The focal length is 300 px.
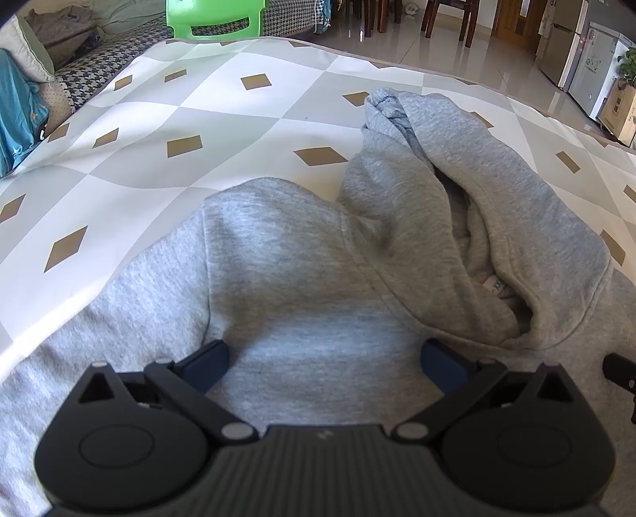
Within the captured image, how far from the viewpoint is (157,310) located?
133 mm

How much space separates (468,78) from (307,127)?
1499mm

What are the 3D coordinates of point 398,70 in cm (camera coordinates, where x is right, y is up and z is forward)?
(14.2, 38.5, 45.4)

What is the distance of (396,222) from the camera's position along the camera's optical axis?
0.153m

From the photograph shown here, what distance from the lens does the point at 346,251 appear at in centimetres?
13.6

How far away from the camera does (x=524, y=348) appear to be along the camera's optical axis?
0.130m

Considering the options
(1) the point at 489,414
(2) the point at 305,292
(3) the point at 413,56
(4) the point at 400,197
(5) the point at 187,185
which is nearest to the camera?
(1) the point at 489,414

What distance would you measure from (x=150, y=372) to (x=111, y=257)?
149mm

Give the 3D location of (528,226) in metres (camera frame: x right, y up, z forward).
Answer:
(0.143, 0.033, 0.169)

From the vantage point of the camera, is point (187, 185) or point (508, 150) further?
point (187, 185)

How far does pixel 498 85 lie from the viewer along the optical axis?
1.232m

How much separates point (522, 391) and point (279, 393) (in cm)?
10.0

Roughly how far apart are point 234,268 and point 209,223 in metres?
0.027

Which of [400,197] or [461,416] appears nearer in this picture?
[461,416]

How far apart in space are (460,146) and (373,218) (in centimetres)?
12.0

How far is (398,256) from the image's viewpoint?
0.142 m

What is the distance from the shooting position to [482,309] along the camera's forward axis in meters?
0.133

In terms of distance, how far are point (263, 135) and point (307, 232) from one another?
0.810 ft

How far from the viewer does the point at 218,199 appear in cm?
13.9

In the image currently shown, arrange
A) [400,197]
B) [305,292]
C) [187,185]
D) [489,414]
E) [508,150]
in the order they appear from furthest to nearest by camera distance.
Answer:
[187,185] → [508,150] → [400,197] → [305,292] → [489,414]

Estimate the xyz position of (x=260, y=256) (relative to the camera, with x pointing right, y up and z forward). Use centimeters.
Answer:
(-2.9, 0.8, 13.2)

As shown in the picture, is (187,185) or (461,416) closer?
(461,416)

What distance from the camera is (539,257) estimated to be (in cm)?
15.6
